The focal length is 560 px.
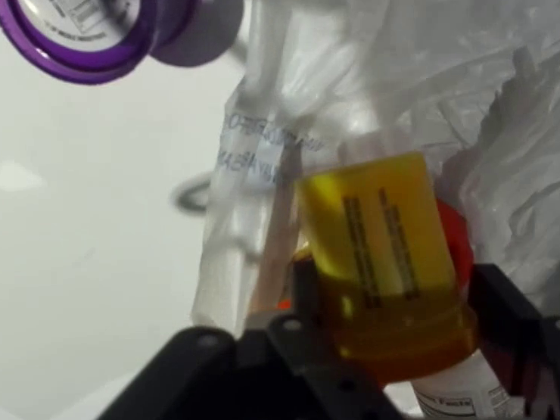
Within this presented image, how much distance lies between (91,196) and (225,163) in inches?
3.12

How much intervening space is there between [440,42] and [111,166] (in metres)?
0.142

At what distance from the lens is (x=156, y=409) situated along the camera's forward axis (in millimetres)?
96

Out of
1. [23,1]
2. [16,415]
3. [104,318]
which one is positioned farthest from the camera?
[16,415]

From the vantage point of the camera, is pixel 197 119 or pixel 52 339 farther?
pixel 52 339

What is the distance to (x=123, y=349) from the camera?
0.292 meters

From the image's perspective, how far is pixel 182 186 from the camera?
0.241 meters

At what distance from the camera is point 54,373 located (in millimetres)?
307

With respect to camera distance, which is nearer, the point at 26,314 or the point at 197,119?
the point at 197,119

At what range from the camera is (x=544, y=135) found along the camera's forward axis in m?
0.208

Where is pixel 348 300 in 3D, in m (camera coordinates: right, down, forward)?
(0.018, 0.024, 0.147)

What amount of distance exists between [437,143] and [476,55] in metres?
0.033

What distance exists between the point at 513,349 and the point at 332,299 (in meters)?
0.046

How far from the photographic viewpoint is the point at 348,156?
0.673ft

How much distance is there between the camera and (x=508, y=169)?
21.4 cm

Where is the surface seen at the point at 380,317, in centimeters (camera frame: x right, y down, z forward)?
(2.6, 2.8, 14.5)

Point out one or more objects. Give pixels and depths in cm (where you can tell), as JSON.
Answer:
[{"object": "yellow tub", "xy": [387, 247], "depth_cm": 14.9}, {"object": "white bottle", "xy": [452, 384]}]

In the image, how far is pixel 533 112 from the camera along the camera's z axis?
20.4 centimetres
